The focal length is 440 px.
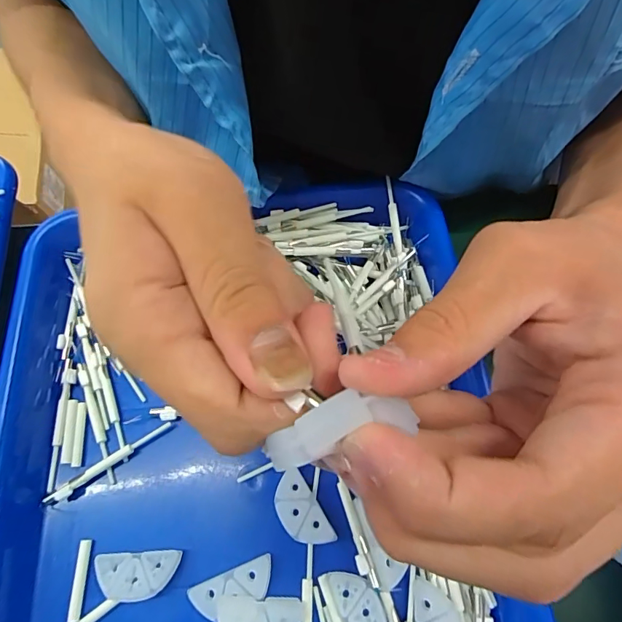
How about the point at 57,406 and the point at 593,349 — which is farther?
the point at 57,406

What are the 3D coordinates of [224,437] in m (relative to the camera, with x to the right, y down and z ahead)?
(-0.022, 0.032, 0.111)

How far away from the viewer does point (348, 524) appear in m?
0.215

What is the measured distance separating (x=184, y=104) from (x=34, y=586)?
0.780ft

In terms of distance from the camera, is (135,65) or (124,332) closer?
(124,332)

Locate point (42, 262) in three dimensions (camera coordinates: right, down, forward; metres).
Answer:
(-0.159, -0.029, 0.261)

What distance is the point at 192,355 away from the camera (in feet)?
0.371

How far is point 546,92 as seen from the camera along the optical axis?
0.621ft

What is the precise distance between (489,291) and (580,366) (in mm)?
28

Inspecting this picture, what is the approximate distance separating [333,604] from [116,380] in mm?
161

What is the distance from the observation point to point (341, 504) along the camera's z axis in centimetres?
21.9

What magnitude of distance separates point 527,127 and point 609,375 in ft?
0.488

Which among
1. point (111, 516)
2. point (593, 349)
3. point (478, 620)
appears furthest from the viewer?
point (111, 516)

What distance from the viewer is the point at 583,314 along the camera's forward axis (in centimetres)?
11.5

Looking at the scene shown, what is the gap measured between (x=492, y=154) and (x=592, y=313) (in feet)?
0.449

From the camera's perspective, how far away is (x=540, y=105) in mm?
196

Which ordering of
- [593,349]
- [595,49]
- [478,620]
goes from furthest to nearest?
[478,620] → [595,49] → [593,349]

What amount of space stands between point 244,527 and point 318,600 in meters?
0.048

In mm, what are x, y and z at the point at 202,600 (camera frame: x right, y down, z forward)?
(-50, 133, 202)

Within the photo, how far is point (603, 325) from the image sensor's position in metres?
0.109

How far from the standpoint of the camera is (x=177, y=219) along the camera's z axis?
0.397 feet

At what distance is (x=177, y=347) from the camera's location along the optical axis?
11.3 centimetres

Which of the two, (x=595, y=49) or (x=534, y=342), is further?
(x=595, y=49)
